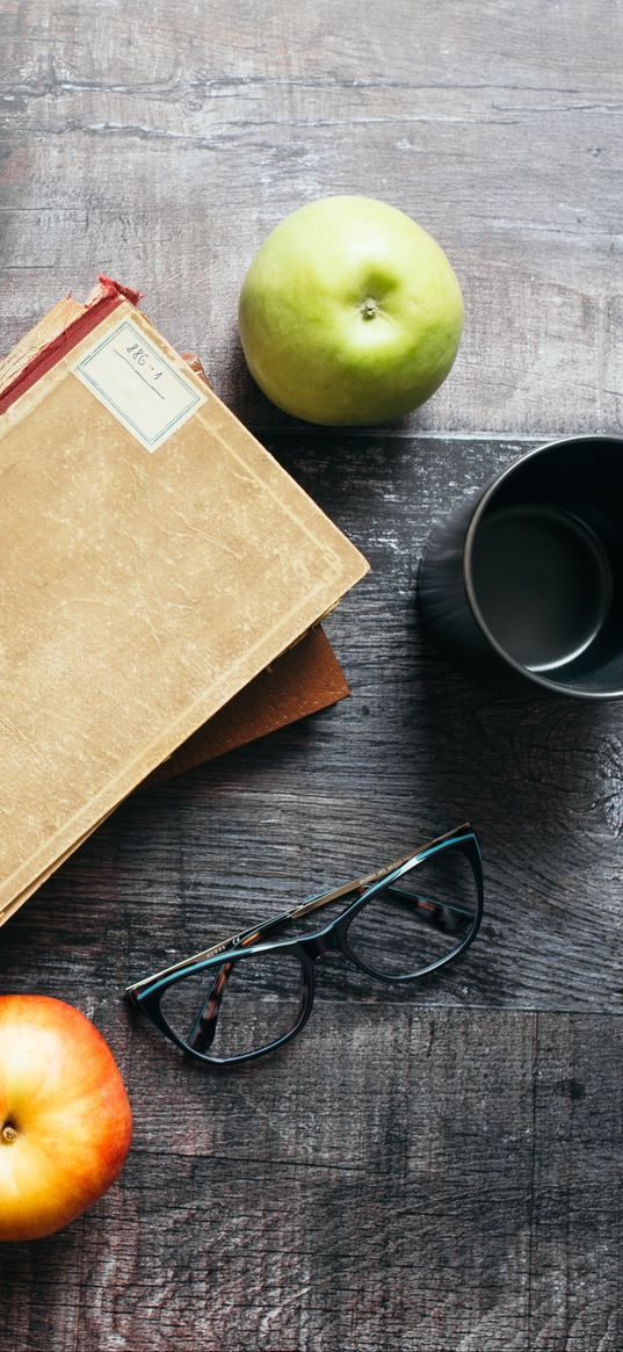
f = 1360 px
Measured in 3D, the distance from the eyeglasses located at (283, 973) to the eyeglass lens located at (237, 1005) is 2 centimeters.
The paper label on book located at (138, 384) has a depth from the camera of 47 centimeters.
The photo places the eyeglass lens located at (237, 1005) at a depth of 52 centimeters.
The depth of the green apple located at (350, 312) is 46 centimeters.
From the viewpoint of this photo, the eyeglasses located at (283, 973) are 52 centimeters away.
